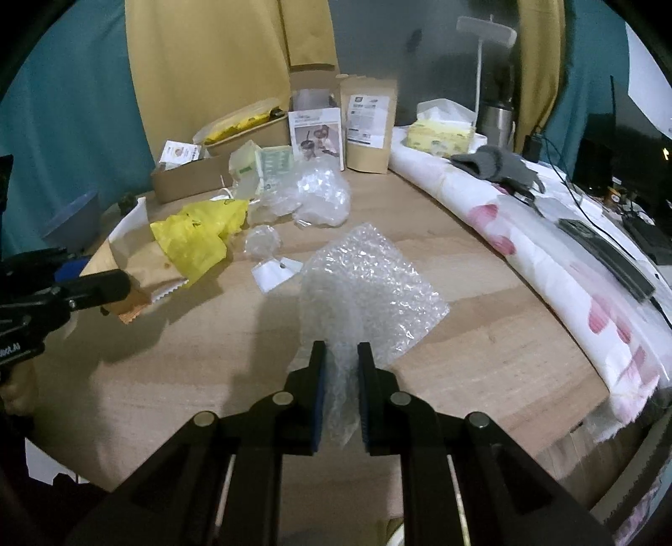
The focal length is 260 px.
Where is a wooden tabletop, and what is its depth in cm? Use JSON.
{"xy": [483, 336], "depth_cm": 18.3}
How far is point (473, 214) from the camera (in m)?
0.277
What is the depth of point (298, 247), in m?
0.279
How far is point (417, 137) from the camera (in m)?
0.414
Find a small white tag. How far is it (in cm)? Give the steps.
Pixel: (275, 271)
Edge pixels: (270, 259), (284, 281)
Size in the image = √((284 - 270)² + (281 - 259)²) = 26 px
Physical size ≈ 2.4 cm
Depth = focal length × physical size / size in the image = 260 × 2.4 / 26 = 24.0 cm
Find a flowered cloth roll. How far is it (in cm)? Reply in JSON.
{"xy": [546, 261], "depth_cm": 19.6}
